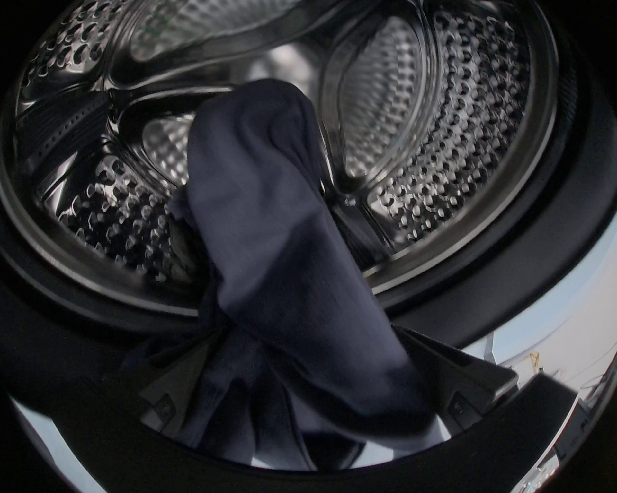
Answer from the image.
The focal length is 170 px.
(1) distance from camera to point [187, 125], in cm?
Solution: 15.7 centimetres
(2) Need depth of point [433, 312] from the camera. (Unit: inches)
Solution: 4.3 inches
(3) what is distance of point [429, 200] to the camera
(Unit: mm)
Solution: 210 millimetres
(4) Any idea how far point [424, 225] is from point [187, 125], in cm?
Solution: 35.9 centimetres
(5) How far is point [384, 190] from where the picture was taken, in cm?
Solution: 28.5 centimetres
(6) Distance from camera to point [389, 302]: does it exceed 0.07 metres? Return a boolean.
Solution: true
